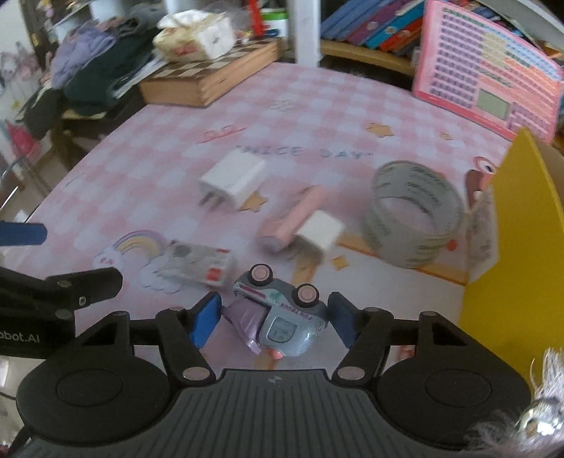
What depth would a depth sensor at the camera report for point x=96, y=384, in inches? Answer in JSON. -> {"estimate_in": 1.7}
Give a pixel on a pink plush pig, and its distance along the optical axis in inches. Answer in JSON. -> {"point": null, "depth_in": null}
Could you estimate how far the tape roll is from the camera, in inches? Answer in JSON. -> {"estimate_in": 8.8}
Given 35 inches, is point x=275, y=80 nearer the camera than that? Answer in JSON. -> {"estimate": true}
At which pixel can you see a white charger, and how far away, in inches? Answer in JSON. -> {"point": [233, 180], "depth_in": 8.8}
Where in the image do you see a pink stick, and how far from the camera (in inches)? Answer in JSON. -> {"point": [293, 215], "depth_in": 8.0}
